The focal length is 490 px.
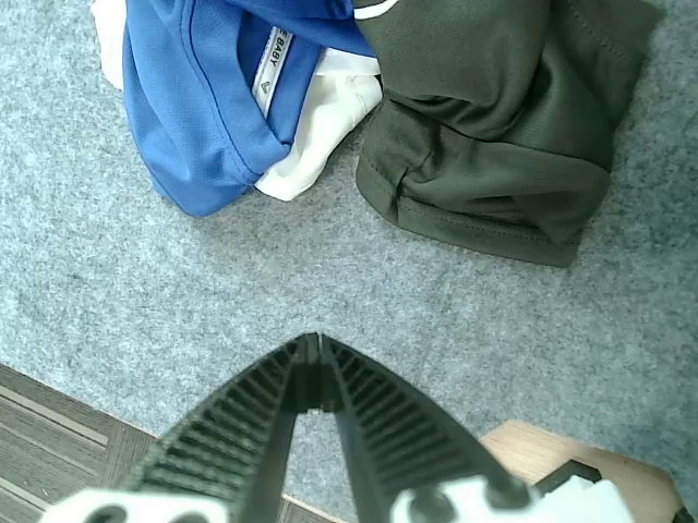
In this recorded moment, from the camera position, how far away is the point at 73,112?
0.967ft

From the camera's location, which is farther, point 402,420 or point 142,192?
point 142,192

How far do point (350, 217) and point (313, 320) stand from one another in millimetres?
60

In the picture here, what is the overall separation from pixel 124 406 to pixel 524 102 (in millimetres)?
276

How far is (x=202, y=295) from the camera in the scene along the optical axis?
0.927 ft

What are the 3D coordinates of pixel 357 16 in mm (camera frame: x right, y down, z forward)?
(4, -93, 186)

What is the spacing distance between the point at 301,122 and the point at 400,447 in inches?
7.03

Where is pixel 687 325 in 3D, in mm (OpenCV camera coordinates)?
(153, 28, 221)

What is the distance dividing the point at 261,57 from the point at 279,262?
10.4 centimetres

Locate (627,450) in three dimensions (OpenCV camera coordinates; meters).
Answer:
(0.130, 0.087, 0.228)

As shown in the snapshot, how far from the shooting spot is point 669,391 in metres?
0.224

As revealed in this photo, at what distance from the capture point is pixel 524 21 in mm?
173

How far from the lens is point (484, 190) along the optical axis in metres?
0.209

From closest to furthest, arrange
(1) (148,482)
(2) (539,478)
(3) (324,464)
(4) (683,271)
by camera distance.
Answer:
(1) (148,482)
(4) (683,271)
(2) (539,478)
(3) (324,464)

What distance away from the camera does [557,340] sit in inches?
9.25

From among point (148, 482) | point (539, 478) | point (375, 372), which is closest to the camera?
point (148, 482)

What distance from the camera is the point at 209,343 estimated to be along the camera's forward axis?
28.3 centimetres

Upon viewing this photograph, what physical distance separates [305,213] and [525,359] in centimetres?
13.3

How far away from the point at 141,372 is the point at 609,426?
254 mm

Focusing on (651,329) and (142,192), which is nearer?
(651,329)

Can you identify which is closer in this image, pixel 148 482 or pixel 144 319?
pixel 148 482

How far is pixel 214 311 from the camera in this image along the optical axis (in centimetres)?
28.1

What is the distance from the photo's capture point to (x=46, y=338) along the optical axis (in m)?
0.312
